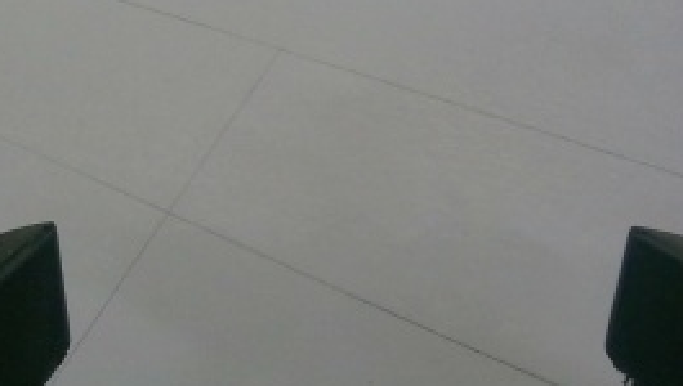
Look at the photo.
Is the spot at <109, 299> at a shallower depth than the spot at <109, 6>?
Yes.
Q: distance between the spot at <109, 299> and the spot at <315, 119>? Tell me briefly.
I'd say 0.109 m.
So how much further back is the spot at <315, 119> than the spot at <681, 320>, then? Tell me briefly.
Just about 0.151 m.
Need depth of the spot at <145, 75> from the camera. Tell me briefly.
Looks like 0.250 m.
Let me know the depth of the spot at <240, 117>. Tell me briefly.
It's about 0.237 m away.
Find the depth of the spot at <277, 299>. Tell me briefly.
I'd say 0.197 m.
